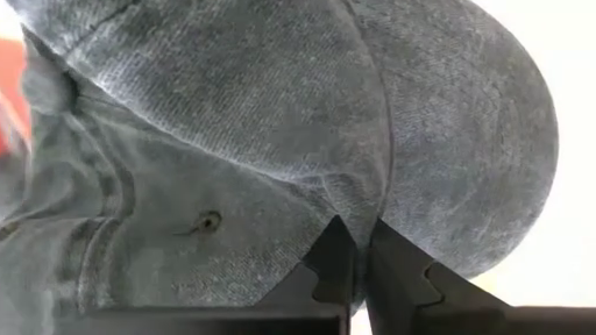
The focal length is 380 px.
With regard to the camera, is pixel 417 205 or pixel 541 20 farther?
pixel 541 20

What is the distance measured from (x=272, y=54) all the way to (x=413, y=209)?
61mm

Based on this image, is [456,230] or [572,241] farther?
[572,241]

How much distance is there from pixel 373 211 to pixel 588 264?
0.240 metres

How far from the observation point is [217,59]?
0.277 ft

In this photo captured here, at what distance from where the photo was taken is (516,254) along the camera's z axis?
0.259 m

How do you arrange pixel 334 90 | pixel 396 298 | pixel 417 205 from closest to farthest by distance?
pixel 396 298
pixel 334 90
pixel 417 205

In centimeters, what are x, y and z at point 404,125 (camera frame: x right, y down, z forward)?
(2.9, -1.1, 10.0)

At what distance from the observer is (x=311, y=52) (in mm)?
87

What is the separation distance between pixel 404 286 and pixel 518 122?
7.5 centimetres

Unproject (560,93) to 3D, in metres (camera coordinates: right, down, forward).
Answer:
(0.168, -0.047, 0.229)

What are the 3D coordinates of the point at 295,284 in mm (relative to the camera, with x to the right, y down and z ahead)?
(0, 21, 67)

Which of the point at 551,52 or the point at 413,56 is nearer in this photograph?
the point at 413,56

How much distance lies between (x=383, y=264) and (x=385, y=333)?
0.015 m

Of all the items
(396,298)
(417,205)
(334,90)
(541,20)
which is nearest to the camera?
(396,298)

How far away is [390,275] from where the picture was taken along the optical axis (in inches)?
2.81

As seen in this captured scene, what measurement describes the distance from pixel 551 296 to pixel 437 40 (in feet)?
0.804

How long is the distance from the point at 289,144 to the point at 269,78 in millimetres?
16

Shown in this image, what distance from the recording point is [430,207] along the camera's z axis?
0.112m

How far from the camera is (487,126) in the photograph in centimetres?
10.7

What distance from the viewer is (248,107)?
0.288 ft

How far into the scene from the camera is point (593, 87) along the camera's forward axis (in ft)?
0.725

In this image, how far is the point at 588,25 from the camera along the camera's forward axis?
0.709 feet
